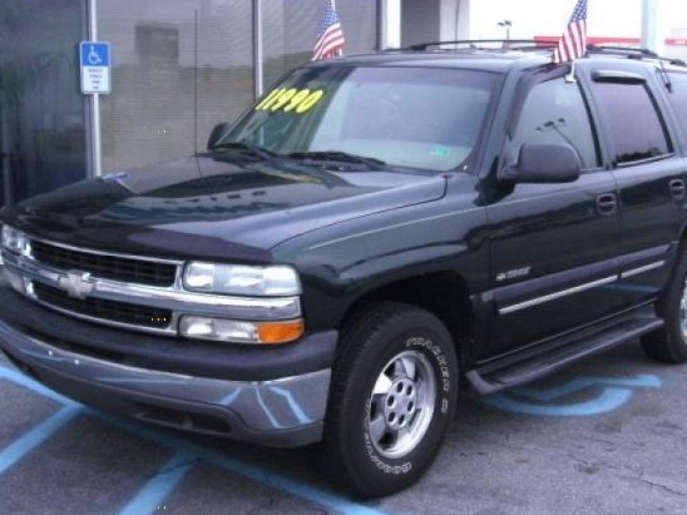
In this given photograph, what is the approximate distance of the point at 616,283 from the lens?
5.48 meters

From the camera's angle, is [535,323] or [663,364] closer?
[535,323]

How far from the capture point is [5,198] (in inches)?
391

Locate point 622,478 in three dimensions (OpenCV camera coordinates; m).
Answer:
(1.27, 1.01, 4.50)

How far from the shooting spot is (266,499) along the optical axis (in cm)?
424

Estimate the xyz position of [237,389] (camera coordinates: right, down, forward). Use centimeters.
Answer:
(-38, 48, 365)

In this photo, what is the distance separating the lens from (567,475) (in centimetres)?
452

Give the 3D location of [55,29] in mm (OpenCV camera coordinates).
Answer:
(-2831, -2250, 10055)

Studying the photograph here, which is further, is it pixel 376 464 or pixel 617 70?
pixel 617 70

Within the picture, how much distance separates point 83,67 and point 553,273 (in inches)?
261

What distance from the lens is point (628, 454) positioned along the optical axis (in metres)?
4.80

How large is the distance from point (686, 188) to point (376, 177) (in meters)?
2.49

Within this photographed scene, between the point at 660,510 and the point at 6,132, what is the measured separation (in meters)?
7.68

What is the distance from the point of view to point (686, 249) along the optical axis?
6261 mm

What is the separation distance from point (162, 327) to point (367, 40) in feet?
32.3

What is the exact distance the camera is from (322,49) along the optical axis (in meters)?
6.87

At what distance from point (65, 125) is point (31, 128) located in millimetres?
370

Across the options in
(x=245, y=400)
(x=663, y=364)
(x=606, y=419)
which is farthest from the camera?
(x=663, y=364)

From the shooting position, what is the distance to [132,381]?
3.82 m

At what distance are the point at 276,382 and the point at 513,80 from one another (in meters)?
2.17

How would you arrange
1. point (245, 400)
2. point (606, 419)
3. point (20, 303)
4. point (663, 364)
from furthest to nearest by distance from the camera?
point (663, 364), point (606, 419), point (20, 303), point (245, 400)

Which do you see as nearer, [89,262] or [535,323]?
[89,262]

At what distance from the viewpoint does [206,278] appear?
3722mm
